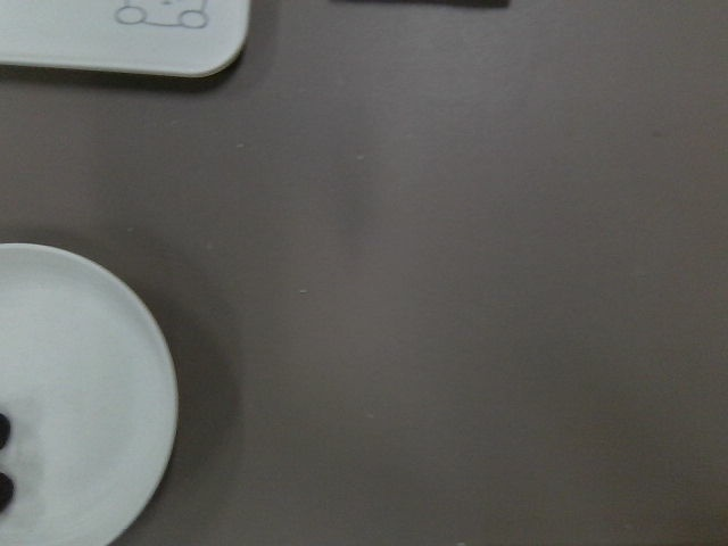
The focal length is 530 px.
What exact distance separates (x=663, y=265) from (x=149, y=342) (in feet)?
1.12

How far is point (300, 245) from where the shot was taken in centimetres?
34.9

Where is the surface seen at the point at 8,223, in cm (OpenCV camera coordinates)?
(-23.3, -3.1, 34.3)

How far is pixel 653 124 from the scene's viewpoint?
359 mm

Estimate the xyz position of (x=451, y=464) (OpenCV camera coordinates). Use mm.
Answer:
(57, 128, 348)

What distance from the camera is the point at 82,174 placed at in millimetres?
346

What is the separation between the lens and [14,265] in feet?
1.07

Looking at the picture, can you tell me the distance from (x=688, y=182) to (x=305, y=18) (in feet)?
0.93

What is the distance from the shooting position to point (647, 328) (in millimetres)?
354

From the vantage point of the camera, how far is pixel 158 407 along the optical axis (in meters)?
0.34

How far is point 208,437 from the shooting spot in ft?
1.13

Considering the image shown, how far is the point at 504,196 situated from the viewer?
1.163 ft

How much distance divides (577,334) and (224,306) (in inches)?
9.28

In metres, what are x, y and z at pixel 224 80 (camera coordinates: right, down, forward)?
(-0.094, -0.128, 0.351)

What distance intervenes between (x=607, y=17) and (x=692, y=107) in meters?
0.09

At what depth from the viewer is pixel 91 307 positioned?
338mm

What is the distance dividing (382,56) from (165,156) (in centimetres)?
16.0

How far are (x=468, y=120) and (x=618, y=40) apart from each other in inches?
4.67
